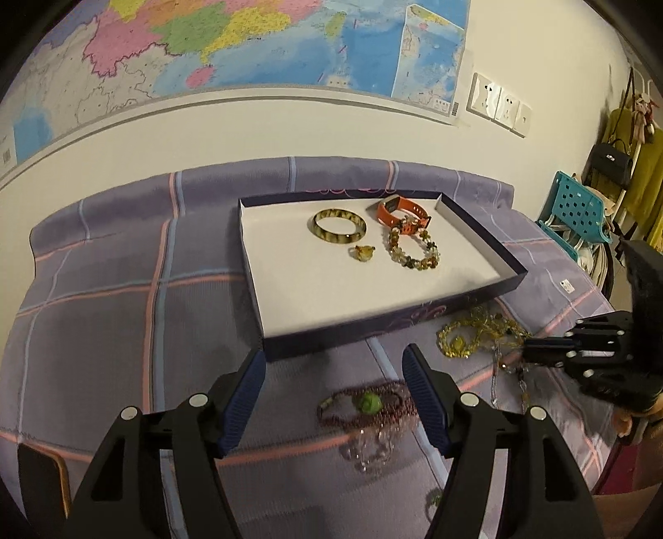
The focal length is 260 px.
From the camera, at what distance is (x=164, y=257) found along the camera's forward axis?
21.7cm

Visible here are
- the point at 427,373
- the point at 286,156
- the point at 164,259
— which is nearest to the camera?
the point at 427,373

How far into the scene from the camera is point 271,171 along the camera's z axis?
1.074 ft

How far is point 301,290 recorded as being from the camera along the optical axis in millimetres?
215

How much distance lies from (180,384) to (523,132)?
789 mm

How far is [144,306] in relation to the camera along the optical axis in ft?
0.57

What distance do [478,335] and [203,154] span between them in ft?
1.31

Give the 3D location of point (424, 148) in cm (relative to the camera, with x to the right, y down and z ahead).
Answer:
(17.1, -25.6, 39.8)

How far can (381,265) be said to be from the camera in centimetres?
25.2

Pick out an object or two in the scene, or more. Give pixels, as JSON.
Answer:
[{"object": "dark bead necklace", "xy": [364, 408]}]

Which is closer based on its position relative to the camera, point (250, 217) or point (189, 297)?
point (189, 297)

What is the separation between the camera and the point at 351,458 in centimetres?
12.6

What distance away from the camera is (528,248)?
1.127 ft

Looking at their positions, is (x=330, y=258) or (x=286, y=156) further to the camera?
(x=286, y=156)

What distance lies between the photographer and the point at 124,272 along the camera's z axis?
19.4 centimetres

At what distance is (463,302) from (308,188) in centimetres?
26.9

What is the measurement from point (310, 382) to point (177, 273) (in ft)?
0.52

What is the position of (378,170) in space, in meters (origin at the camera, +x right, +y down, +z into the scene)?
(0.076, -0.190, 0.381)
